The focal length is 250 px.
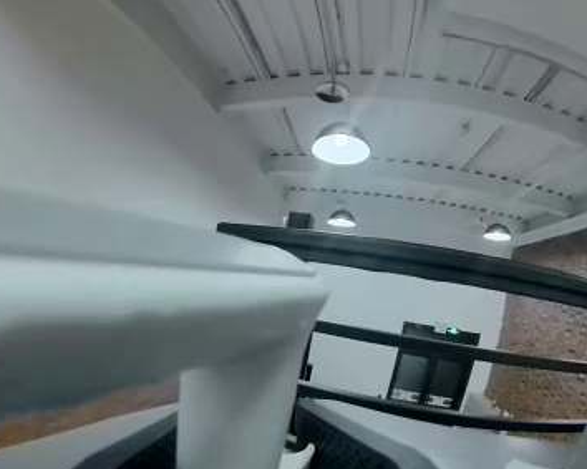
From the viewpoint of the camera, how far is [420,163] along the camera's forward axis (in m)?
4.199

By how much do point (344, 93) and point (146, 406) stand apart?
271.6cm

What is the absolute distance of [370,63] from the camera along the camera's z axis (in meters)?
2.376

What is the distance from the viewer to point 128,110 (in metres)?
1.633

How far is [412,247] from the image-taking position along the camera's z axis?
601mm

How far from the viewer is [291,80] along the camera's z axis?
2.673m

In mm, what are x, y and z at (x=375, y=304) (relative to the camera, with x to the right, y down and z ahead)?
(1897, 1523, 5536)

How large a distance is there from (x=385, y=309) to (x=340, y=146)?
4.337 meters

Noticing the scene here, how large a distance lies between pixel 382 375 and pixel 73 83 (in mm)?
6837

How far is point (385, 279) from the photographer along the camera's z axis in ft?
18.369

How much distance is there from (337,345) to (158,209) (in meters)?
4.929

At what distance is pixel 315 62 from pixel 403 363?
6066 mm

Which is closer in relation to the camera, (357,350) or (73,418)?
(73,418)

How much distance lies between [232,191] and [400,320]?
14.989 ft

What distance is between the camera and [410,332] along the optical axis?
17.483 feet

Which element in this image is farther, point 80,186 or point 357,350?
point 357,350

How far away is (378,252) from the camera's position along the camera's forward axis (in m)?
0.616

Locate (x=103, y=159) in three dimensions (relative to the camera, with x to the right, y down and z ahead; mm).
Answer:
(-1308, -593, 1478)

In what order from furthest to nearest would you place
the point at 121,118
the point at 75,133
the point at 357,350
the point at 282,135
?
the point at 357,350 > the point at 282,135 > the point at 121,118 > the point at 75,133

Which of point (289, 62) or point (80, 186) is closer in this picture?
point (80, 186)

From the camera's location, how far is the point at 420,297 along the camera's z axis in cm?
541.3

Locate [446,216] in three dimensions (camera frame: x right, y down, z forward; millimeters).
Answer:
(3504, -504, 5559)

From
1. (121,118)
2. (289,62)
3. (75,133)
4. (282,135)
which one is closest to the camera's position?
(75,133)
